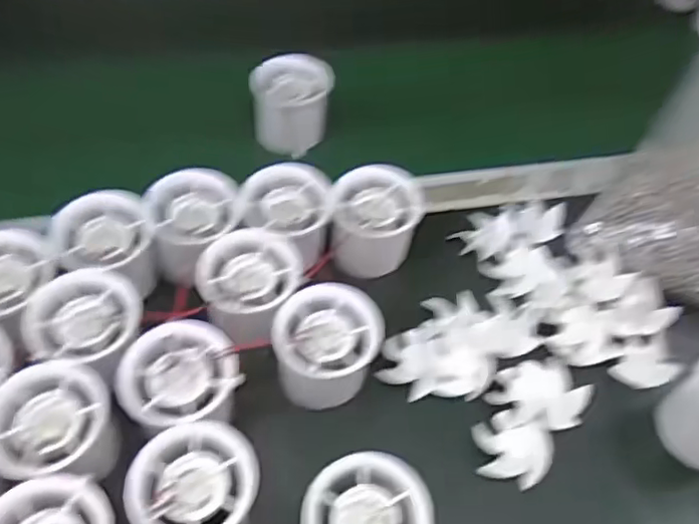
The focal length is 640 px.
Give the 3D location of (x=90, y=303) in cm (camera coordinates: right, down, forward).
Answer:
(-14.4, 2.3, 35.2)

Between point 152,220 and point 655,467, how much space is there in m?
0.344

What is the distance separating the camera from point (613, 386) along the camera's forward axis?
1.336 ft

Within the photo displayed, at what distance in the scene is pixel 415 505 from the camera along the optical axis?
30.7 centimetres

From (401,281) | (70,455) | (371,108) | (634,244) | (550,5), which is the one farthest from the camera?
(371,108)

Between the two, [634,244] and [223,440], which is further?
[634,244]

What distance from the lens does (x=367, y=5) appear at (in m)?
0.816

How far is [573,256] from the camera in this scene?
0.444 meters

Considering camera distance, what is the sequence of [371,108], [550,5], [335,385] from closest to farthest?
[335,385], [550,5], [371,108]

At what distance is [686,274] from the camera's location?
429mm

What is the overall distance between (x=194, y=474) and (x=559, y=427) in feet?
0.685

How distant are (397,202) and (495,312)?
0.097 meters

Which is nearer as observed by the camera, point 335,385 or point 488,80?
point 335,385

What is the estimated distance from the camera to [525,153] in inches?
31.58

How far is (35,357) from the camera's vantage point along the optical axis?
0.321 m

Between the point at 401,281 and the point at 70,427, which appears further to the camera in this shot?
the point at 401,281

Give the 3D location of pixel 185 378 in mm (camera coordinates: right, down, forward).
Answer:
(-87, 62, 337)

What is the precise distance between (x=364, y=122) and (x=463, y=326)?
49.7 centimetres

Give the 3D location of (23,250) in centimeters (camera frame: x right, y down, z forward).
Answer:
(-18.8, -0.7, 36.3)

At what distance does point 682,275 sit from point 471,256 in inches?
5.40

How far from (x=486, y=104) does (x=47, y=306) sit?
0.620m

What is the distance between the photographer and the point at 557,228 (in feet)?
1.522

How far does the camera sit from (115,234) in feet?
1.253
